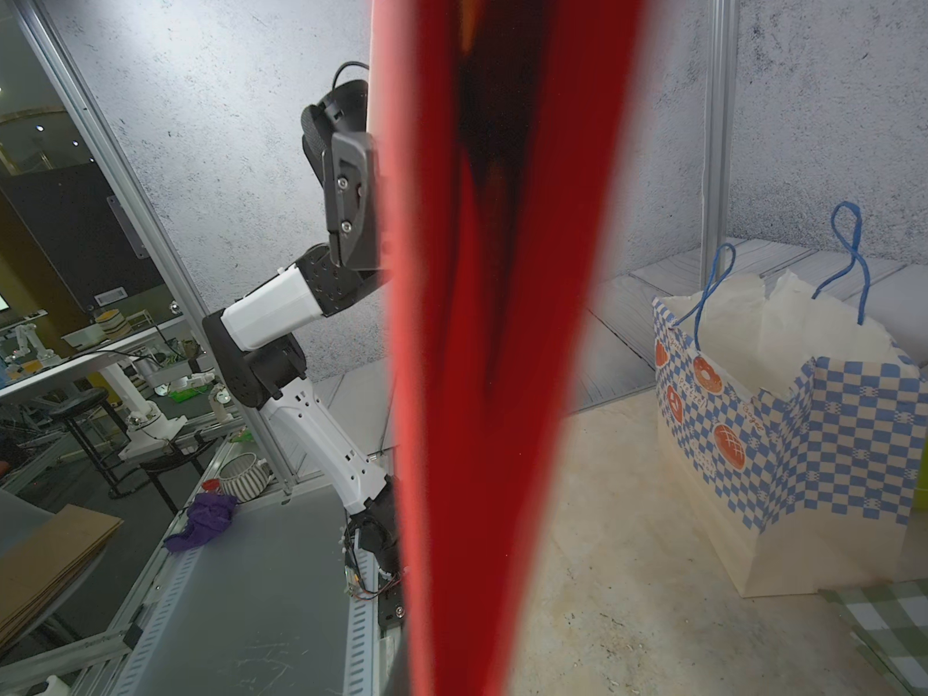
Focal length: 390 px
end effector lateral offset to the bag @ [794, 397]: Right: 30.8 cm
forward reach from the jaw tips to the bag @ [794, 397]: 23.7 cm
